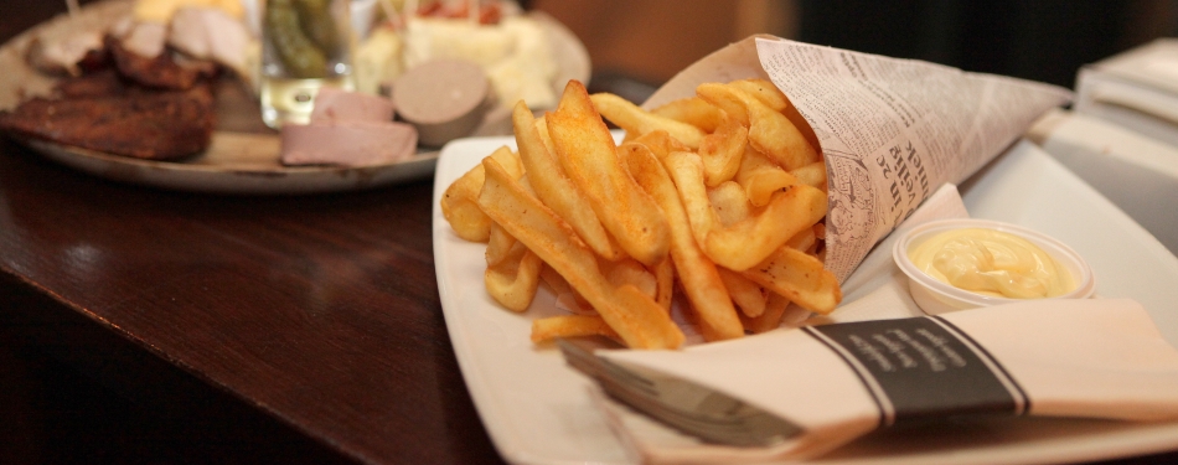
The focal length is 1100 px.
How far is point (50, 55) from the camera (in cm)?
62.5
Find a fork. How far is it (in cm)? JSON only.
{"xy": [681, 403], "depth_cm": 30.6}
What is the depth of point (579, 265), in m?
0.363
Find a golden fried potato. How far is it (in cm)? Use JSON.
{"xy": [575, 262], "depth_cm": 36.4}
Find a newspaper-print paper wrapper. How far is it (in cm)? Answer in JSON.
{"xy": [878, 125], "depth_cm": 42.3}
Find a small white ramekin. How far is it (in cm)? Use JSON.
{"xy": [961, 298], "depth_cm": 39.3}
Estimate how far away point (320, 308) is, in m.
0.416
